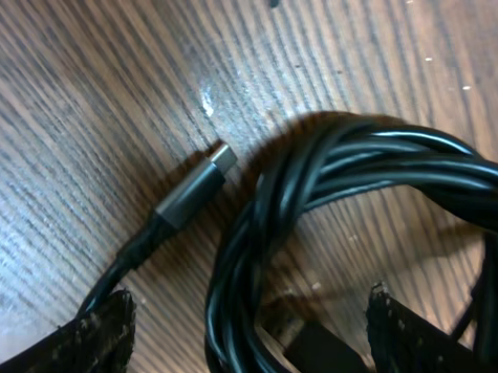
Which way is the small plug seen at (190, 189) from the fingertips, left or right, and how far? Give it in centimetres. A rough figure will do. left by 2 cm
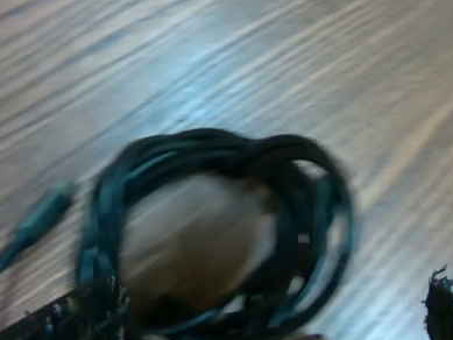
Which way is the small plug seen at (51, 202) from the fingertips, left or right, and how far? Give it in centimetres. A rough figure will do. left by 10 cm
